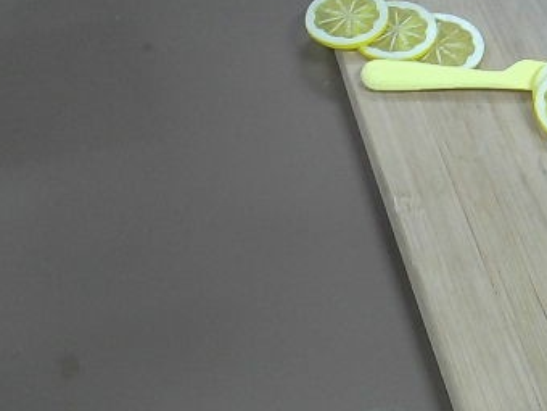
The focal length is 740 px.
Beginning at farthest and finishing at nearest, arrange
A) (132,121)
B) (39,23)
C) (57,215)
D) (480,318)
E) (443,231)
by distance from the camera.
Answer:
(39,23) > (132,121) > (57,215) > (443,231) > (480,318)

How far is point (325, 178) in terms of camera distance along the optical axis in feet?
1.563

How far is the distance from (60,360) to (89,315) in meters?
0.029

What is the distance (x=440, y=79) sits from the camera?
1.582ft

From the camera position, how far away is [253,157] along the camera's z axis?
48.9cm

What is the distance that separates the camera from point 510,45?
50.6cm

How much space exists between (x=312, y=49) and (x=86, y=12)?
0.168m

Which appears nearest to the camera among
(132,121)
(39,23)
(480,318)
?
(480,318)

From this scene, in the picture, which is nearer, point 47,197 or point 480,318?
point 480,318

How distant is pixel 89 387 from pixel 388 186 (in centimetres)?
20.5

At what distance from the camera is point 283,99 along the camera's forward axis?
51.3 centimetres

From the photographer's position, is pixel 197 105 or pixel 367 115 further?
pixel 197 105

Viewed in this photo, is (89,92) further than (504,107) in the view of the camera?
Yes

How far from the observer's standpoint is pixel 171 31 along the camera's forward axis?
553 millimetres

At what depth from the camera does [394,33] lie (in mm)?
507

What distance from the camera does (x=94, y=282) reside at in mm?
446

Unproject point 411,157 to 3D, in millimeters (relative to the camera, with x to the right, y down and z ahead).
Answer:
(86, -30, 461)

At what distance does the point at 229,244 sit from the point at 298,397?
4.12 inches

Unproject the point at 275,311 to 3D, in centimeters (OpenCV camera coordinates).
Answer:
(0.2, 6.1, 42.9)

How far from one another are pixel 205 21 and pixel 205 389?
0.909 ft

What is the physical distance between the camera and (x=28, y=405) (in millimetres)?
409

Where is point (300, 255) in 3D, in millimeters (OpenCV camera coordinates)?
(16, 30, 448)

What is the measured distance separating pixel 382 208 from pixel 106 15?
254mm
